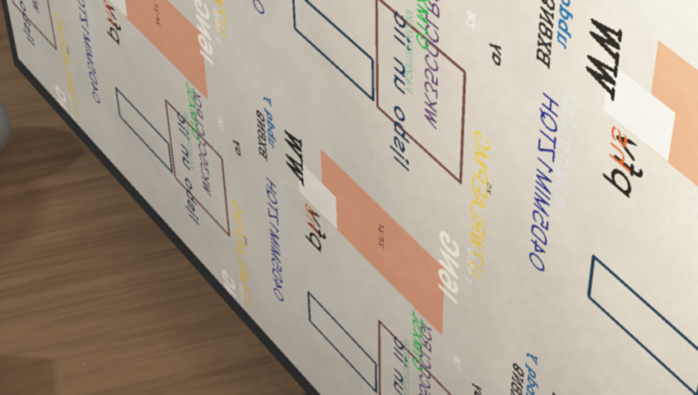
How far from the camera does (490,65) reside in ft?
1.587

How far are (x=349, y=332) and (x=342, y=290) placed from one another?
0.020m

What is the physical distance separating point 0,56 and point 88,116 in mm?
265

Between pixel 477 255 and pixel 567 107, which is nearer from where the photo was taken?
pixel 567 107

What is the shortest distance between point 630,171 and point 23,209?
22.51 inches

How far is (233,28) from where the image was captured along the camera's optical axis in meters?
0.623

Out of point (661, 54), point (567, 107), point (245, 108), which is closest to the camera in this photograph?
point (661, 54)

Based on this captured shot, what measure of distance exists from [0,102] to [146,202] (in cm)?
21.4

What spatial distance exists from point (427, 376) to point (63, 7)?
0.265 m

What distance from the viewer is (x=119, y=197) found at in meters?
0.966

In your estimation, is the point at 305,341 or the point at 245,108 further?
the point at 305,341

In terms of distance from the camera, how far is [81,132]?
2.727 feet

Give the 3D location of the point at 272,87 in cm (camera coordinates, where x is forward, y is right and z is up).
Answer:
(61.6, -2.7, 3.9)

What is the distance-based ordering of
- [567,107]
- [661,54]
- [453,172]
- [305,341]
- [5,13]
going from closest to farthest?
[661,54], [567,107], [453,172], [305,341], [5,13]

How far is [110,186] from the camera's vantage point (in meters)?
0.973

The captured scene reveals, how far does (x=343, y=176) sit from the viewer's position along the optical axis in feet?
1.964

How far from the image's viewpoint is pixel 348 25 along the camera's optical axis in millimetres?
546

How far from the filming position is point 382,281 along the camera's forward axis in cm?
61.0

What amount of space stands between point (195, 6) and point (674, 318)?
0.832ft

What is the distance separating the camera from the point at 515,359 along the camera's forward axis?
0.549 meters

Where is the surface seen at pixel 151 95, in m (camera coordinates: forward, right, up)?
(0.725, -0.082, 0.043)

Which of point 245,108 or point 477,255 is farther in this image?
point 245,108

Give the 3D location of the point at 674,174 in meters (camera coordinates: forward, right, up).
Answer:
(0.432, 0.081, 0.006)
